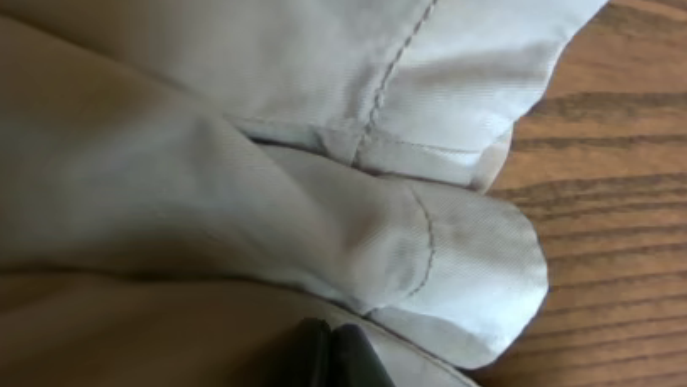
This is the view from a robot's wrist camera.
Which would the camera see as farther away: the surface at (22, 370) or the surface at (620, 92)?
I think the surface at (620, 92).
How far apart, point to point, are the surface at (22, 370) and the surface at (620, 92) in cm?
Around 12.8 cm, point to point.
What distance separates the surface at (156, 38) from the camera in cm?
Approximately 8.6 cm.
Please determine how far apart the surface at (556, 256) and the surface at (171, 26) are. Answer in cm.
Roughly 10.3 cm in a straight line.
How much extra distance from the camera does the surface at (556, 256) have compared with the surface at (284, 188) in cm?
3.8 cm farther.
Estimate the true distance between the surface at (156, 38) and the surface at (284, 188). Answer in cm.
It comes to 3.3 cm.
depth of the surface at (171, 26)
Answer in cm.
The surface at (171, 26) sits about 8.5 cm away.
